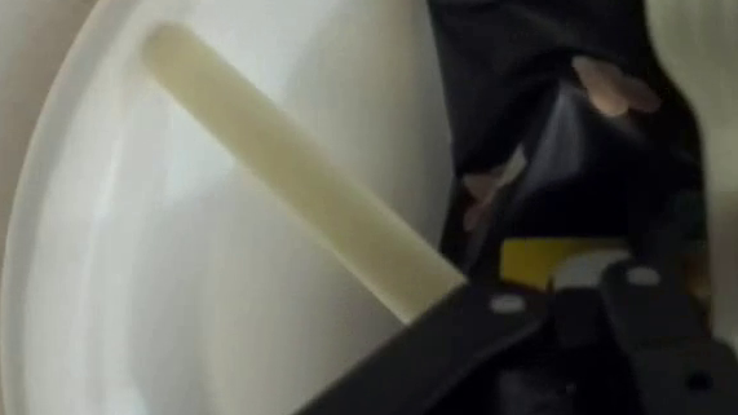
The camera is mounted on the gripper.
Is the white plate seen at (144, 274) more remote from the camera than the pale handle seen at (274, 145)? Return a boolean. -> True
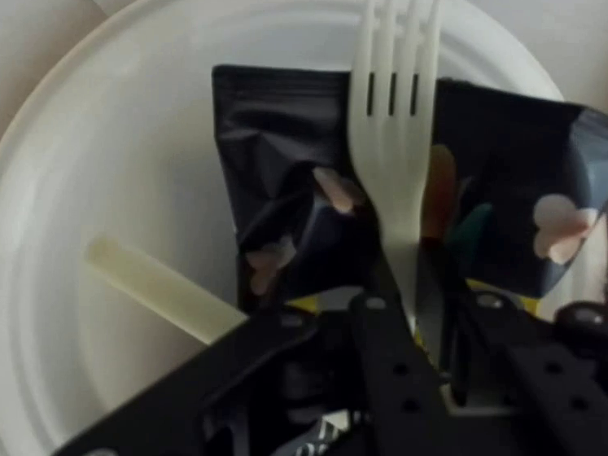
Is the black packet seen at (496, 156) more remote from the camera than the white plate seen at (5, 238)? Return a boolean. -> False
